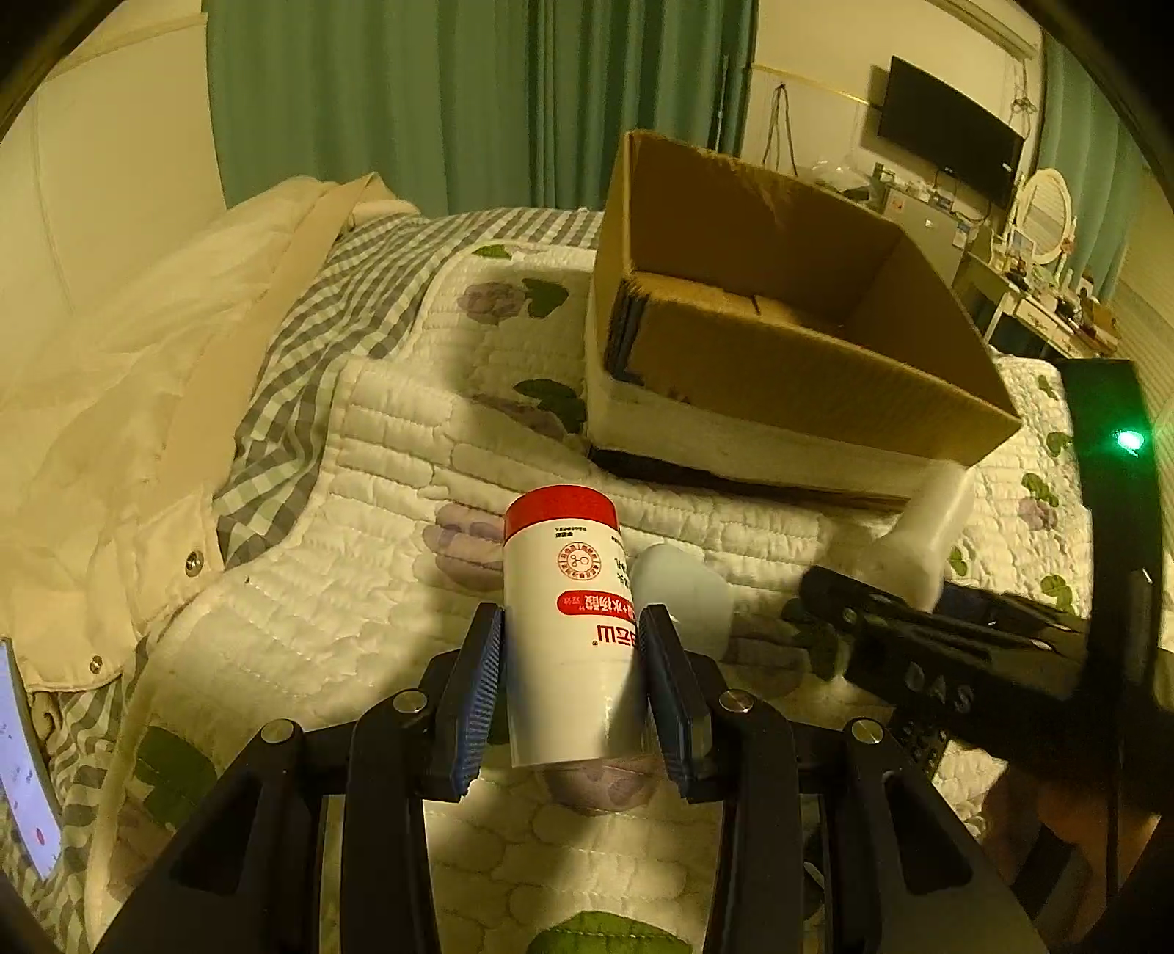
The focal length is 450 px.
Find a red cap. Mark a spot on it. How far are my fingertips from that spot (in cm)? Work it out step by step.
Where the fingertips would meet: pixel (568, 619), depth ~ 13.1 cm
Red cap: pixel (560, 504), depth ~ 12.2 cm
Ahead = object depth - fingertip depth = 12.2 - 13.1 = -0.9 cm
Right of the fingertips ~ -0.2 cm
Down from the fingertips ~ -3.4 cm
Total distance = sqrt(ahead**2 + right**2 + down**2) = sqrt((-0.9)**2 + (-0.2)**2 + (-3.4)**2) = 3.5 cm
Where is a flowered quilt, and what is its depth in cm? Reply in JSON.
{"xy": [353, 586], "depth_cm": 15.1}
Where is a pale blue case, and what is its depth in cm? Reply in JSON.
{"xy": [682, 594], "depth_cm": 17.0}
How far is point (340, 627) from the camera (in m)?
0.13
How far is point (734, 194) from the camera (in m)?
0.23
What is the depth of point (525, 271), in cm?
29.4
